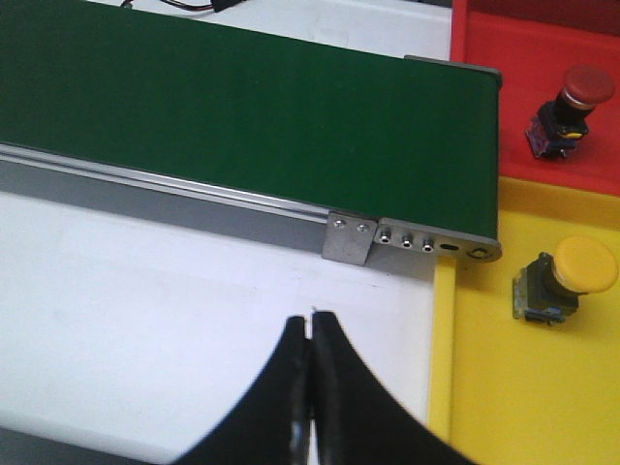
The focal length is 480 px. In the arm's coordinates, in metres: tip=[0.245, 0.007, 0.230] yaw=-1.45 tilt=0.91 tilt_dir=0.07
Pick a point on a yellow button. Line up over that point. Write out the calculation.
Yellow button: pixel (586, 266)
Spot straight below the gripper: (300, 454)
Error right in the image ≈ 0.174 m
Error up in the image ≈ 0.094 m
Image right, in the arm's axes = (cos(yaw), sin(yaw)) = (cos(-1.45), sin(-1.45)) = (0.121, -0.993)
Image up, in the arm's axes = (-sin(yaw), cos(yaw)) = (0.993, 0.121)
Move = error right · image right + error up · image up = 0.174 · (0.121, -0.993) + 0.094 · (0.993, 0.121) = (0.114, -0.161) m
Target = tip + move = (0.245, 0.007) + (0.114, -0.161) = (0.359, -0.154) m
Distance to move = √(0.114² + (-0.161)²) = 0.197 m
Lined up to begin with (within 0.02 m)? 0.197 ≥ 0.02, so no
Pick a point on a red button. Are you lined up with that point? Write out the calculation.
Red button: pixel (588, 84)
Spot straight below the gripper: (300, 454)
Error right in the image ≈ 0.220 m
Error up in the image ≈ 0.243 m
Image right, in the arm's axes = (cos(yaw), sin(yaw)) = (cos(-1.45), sin(-1.45)) = (0.121, -0.993)
Image up, in the arm's axes = (-sin(yaw), cos(yaw)) = (0.993, 0.121)
Move = error right · image right + error up · image up = 0.220 · (0.121, -0.993) + 0.243 · (0.993, 0.121) = (0.268, -0.189) m
Target = tip + move = (0.245, 0.007) + (0.268, -0.189) = (0.513, -0.182) m
Distance to move = √(0.268² + (-0.189)²) = 0.328 m
Lined up (within 0.02 m)? 0.328 ≥ 0.02, so no
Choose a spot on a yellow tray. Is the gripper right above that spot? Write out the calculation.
Yellow tray: pixel (526, 392)
Spot straight below the gripper: (300, 454)
Error right in the image ≈ 0.154 m
Error up in the image ≈ 0.036 m
Image right, in the arm's axes = (cos(yaw), sin(yaw)) = (cos(-1.45), sin(-1.45)) = (0.121, -0.993)
Image up, in the arm's axes = (-sin(yaw), cos(yaw)) = (0.993, 0.121)
Move = error right · image right + error up · image up = 0.154 · (0.121, -0.993) + 0.036 · (0.993, 0.121) = (0.054, -0.149) m
Target = tip + move = (0.245, 0.007) + (0.054, -0.149) = (0.299, -0.142) m
Distance to move = √(0.054² + (-0.149)²) = 0.158 m
Lined up (within 0.02 m)? 0.158 ≥ 0.02, so no
